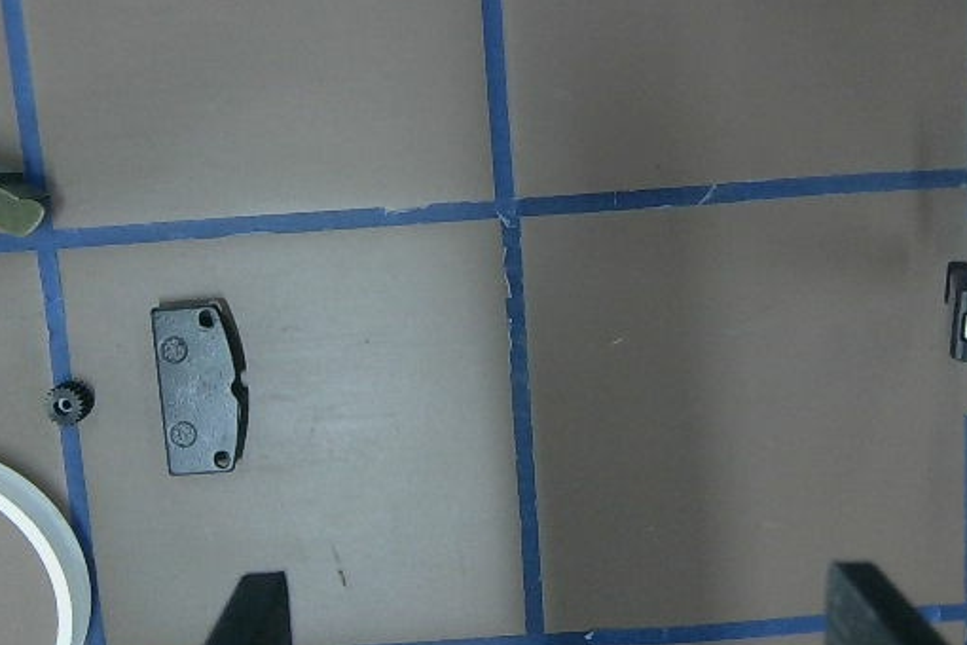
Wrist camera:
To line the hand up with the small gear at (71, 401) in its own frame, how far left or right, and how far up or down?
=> Shift 22.8 cm left and 4.3 cm down.
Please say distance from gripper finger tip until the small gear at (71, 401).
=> About 37.2 cm straight-line.
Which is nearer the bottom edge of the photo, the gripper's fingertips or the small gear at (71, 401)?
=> The gripper's fingertips are closer to the bottom edge than the small gear at (71, 401).
